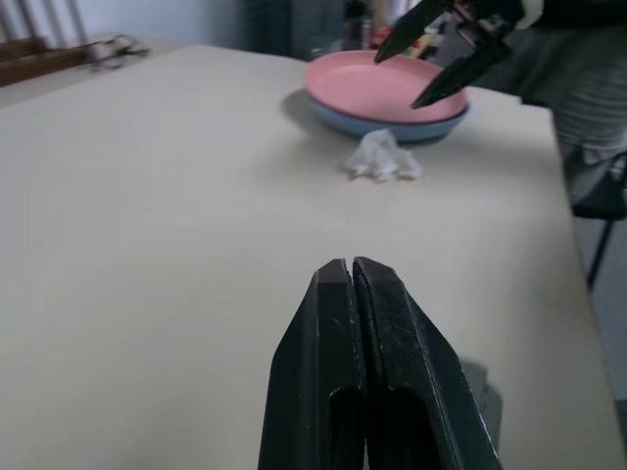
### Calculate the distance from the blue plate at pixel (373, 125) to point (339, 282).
31 centimeters

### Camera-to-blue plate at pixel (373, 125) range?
37 centimeters

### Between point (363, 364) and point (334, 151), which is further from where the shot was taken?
point (334, 151)

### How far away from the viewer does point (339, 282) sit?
8 centimeters

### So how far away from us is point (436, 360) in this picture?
6 centimeters

